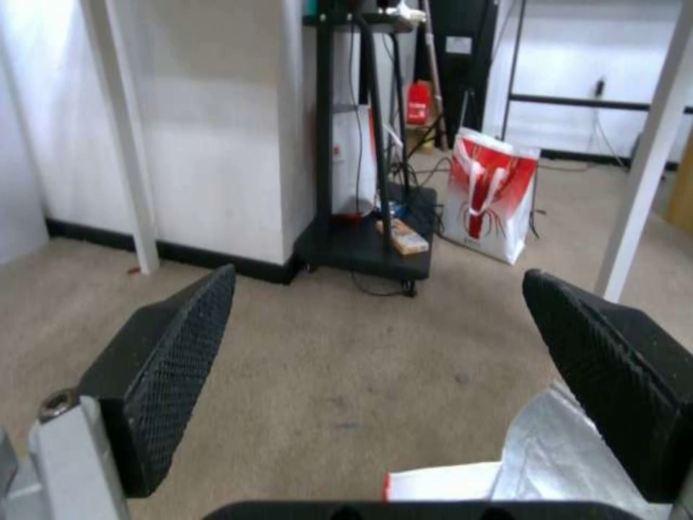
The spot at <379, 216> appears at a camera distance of 125.2 centimetres.
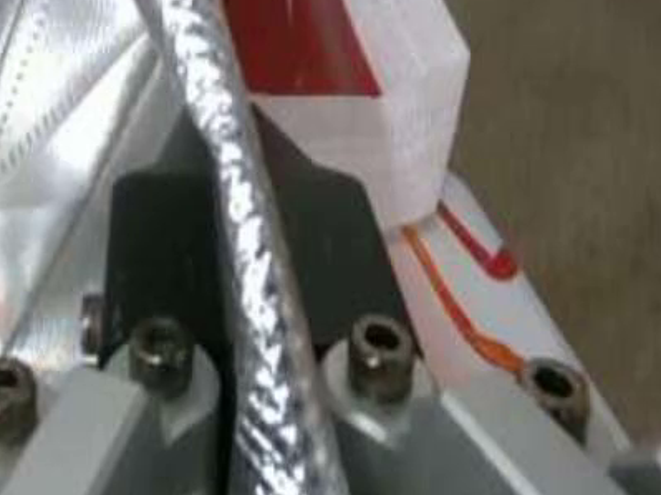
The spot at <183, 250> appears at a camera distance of 10.7 centimetres.
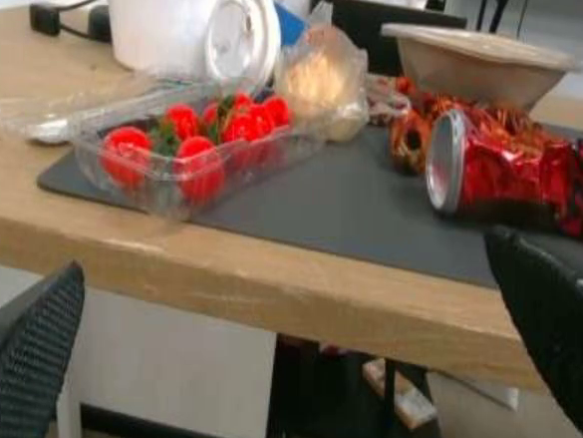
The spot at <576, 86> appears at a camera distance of 283.4 centimetres.
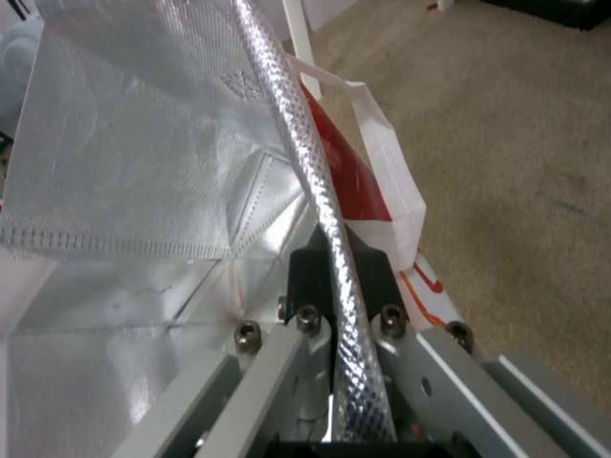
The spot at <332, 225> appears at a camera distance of 11.1 centimetres.
